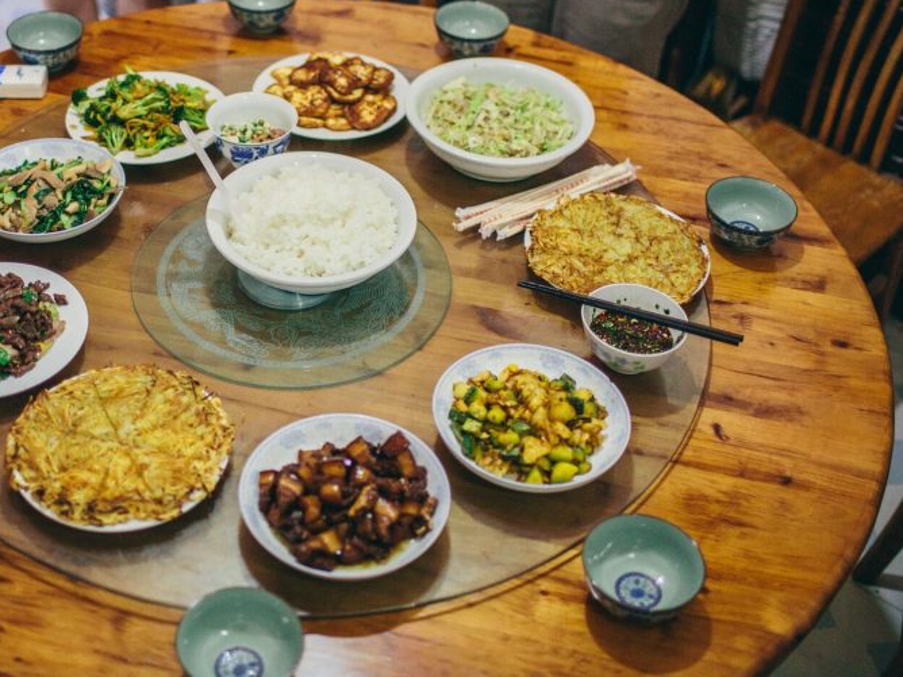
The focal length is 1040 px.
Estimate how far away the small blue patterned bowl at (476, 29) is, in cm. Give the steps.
Endpoints: (433, 25), (510, 25)
Actual span ~ 20.8 cm
Span in pixels = 510 - 433 = 77 px
Depth = focal length * actual span / span in pixels = 1040 * 20.8 / 77 = 280.9 cm
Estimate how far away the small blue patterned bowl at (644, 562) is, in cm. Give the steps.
Endpoints: (582, 568), (706, 568)
Actual span ~ 19.6 cm
Span in pixels = 706 - 582 = 124 px
Depth = focal length * actual span / span in pixels = 1040 * 19.6 / 124 = 164.4 cm
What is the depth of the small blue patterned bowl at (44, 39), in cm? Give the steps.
Endpoints: (5, 37), (82, 37)
Actual span ~ 20.9 cm
Span in pixels = 82 - 5 = 77 px
Depth = focal length * actual span / span in pixels = 1040 * 20.9 / 77 = 282.3 cm
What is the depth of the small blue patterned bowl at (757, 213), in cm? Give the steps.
Endpoints: (705, 213), (798, 213)
Actual span ~ 20.7 cm
Span in pixels = 798 - 705 = 93 px
Depth = focal length * actual span / span in pixels = 1040 * 20.7 / 93 = 231.5 cm
